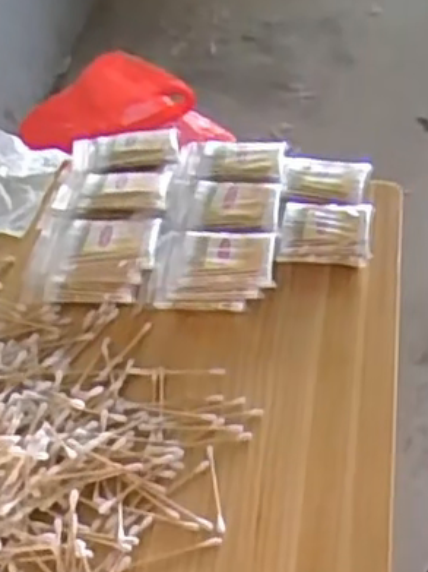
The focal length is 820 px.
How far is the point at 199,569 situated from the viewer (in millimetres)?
508

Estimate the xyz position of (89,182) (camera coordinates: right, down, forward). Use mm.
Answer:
(-106, -86, 749)

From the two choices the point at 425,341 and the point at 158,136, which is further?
the point at 425,341

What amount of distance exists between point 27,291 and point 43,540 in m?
0.244

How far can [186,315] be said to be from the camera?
2.255ft

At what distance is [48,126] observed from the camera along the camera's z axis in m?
1.498

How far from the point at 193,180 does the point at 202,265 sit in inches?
4.54

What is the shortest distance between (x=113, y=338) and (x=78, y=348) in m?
0.030

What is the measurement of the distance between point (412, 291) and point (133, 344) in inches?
30.32

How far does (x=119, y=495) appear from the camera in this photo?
547mm

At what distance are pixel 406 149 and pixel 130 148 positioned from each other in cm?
100.7

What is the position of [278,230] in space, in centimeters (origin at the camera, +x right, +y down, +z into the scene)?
(5.3, -4.4, 68.1)

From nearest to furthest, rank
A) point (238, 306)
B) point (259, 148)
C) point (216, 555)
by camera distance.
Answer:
1. point (216, 555)
2. point (238, 306)
3. point (259, 148)

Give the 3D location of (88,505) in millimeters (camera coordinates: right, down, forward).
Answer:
(-84, 146, 541)

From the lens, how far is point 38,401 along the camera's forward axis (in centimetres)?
59.8

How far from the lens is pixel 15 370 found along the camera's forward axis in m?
0.632

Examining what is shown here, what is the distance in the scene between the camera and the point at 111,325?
0.683 metres

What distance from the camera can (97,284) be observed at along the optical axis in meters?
0.695

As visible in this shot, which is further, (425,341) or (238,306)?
(425,341)

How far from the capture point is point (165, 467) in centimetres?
56.4

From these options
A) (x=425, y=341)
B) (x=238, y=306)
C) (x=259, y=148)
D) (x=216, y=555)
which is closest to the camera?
(x=216, y=555)

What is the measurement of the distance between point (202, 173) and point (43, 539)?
1.167 ft
